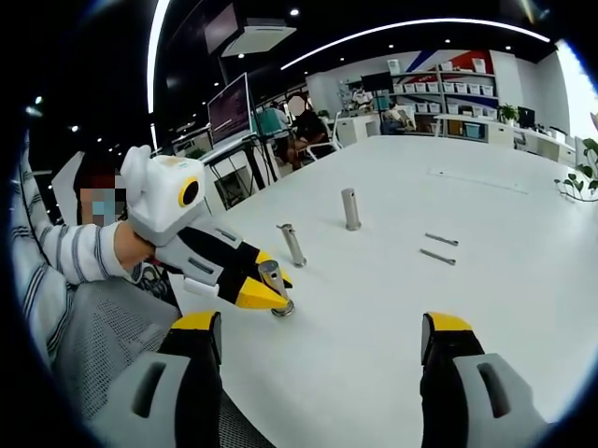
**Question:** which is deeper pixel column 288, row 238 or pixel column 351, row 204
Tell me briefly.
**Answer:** Pixel column 351, row 204, by depth.

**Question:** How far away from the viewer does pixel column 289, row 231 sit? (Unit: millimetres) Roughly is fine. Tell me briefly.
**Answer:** Maybe 244 mm.

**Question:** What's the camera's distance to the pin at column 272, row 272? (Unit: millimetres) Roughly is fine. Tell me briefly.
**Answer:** That's 169 mm.

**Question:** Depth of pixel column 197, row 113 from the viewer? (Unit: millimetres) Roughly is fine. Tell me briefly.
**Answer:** Somewhere near 4162 mm.

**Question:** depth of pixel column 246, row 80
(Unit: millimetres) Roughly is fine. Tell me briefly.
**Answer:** About 528 mm from the camera.

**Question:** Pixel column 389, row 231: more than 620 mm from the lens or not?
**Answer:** Nope.

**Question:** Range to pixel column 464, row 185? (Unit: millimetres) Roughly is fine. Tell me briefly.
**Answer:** The camera is 344 mm from pixel column 464, row 185.

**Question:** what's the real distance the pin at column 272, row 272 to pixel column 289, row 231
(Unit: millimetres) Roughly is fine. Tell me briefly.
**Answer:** Approximately 83 mm.

